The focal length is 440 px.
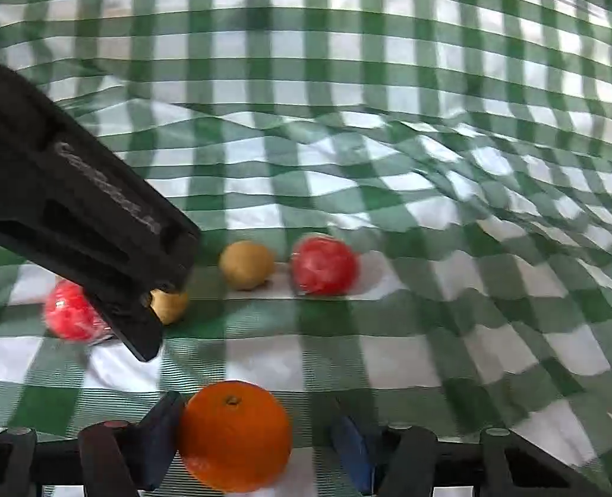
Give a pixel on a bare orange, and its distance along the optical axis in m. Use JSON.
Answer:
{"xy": [235, 435], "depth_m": 0.106}

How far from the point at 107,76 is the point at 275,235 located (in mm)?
282

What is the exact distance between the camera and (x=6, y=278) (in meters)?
0.205

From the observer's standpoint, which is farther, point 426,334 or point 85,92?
point 85,92

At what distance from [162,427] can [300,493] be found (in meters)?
0.059

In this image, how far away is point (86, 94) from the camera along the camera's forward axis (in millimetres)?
384

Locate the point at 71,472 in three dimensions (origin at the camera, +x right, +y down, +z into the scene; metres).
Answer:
(-0.046, 0.044, 0.071)

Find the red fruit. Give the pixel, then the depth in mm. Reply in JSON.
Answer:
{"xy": [72, 310], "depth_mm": 168}

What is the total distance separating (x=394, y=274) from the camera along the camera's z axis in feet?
0.769

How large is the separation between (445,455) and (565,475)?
0.086 ft

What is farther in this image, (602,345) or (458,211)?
(458,211)

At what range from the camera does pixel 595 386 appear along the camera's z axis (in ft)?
0.574

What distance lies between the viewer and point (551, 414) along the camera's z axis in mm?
153

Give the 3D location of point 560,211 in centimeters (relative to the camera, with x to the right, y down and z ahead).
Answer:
(21.9, -3.7, 33.8)

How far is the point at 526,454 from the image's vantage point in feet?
0.251

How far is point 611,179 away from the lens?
419mm

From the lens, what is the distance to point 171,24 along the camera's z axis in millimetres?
411

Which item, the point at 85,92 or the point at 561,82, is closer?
the point at 85,92

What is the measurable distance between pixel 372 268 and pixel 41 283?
178 mm
